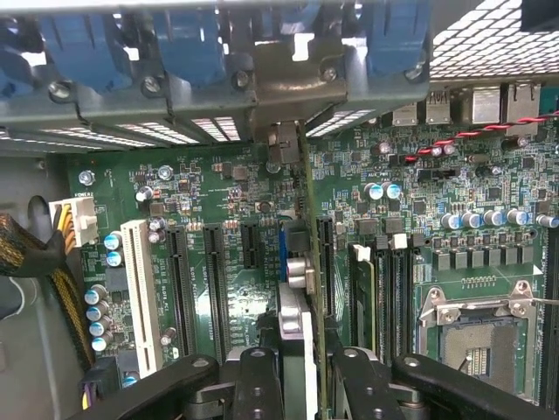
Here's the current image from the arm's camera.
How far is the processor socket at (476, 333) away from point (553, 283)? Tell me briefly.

Looks like 2.2 inches.

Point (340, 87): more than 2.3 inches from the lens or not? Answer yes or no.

yes

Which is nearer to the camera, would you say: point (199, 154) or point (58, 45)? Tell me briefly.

Pretty sure it's point (58, 45).

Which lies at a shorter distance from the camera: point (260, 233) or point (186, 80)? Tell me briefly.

The nearer one is point (186, 80).

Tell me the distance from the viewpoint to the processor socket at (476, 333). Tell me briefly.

8.3 inches from the camera.

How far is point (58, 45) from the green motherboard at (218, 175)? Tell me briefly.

It's about 5.0 inches.

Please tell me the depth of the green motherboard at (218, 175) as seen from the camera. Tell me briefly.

I'd say 7.5 inches.

